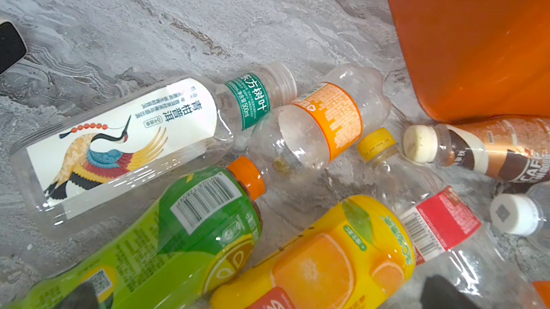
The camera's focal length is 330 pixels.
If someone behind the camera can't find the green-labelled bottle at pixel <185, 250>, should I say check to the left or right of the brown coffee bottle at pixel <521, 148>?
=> Left.
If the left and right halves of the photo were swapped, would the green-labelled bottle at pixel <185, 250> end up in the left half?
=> No.
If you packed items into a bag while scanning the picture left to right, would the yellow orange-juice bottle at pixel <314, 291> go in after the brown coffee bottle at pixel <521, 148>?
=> No.
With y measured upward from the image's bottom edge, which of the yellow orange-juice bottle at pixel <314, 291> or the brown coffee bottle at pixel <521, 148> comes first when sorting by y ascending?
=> The yellow orange-juice bottle.
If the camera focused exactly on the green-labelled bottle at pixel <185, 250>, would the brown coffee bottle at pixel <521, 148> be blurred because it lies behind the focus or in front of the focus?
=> Behind the focus.
